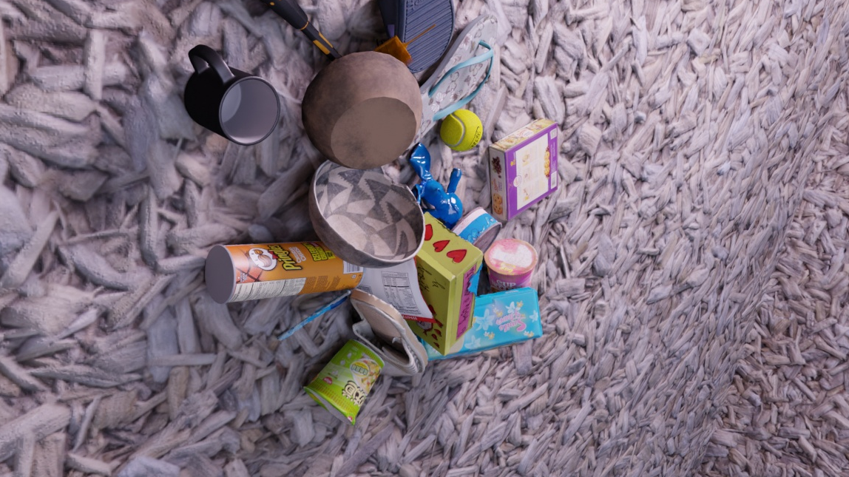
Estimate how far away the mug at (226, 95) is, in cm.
77.1
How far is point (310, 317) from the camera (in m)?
0.999
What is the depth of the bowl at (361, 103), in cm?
88.9
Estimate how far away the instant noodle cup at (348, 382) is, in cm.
107.9
